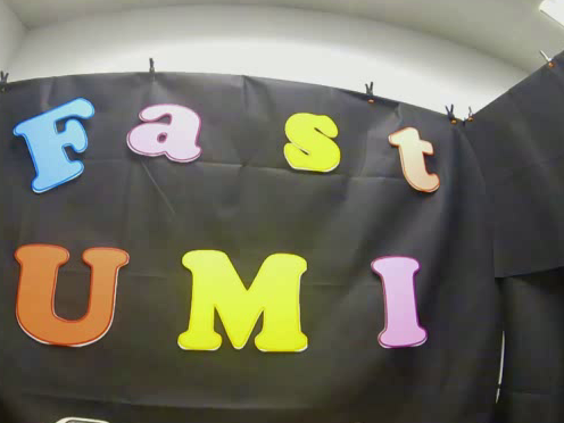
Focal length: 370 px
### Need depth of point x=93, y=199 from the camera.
35.2 in from the camera.

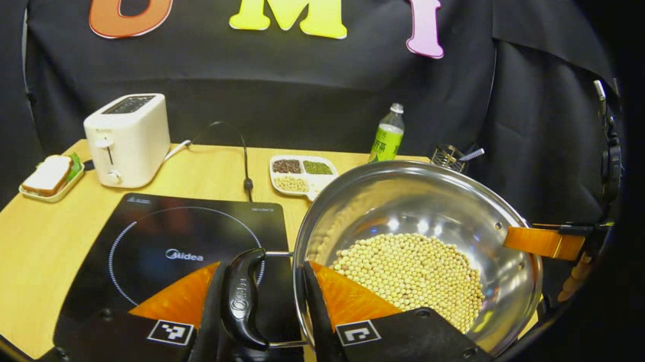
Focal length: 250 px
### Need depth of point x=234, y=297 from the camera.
4.1 in from the camera.

